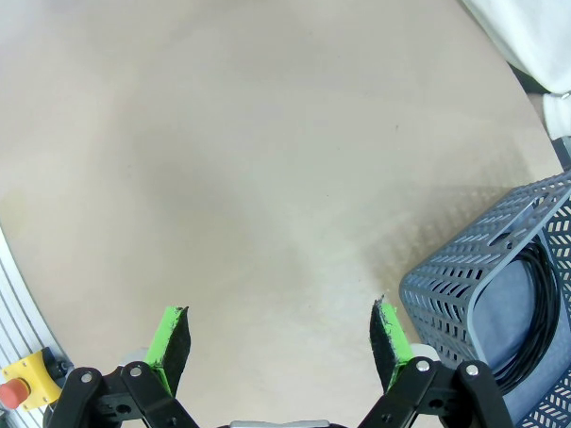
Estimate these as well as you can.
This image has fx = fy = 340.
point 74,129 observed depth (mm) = 278
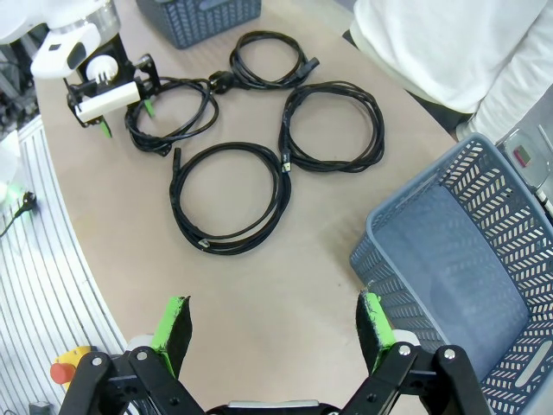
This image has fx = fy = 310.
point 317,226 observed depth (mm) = 417
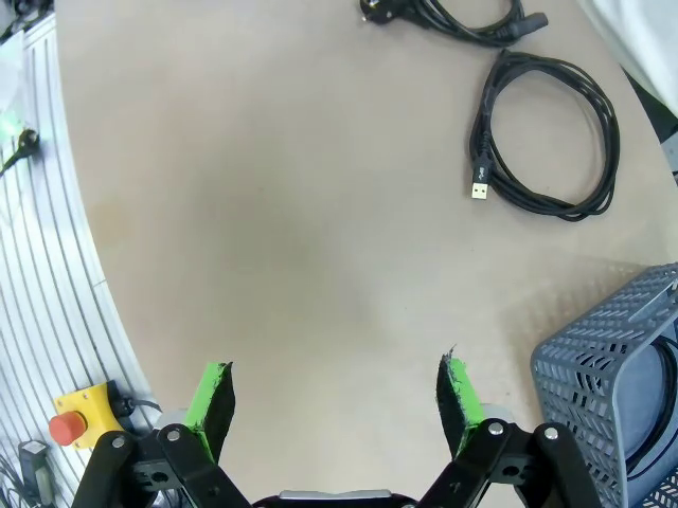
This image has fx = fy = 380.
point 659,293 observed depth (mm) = 234
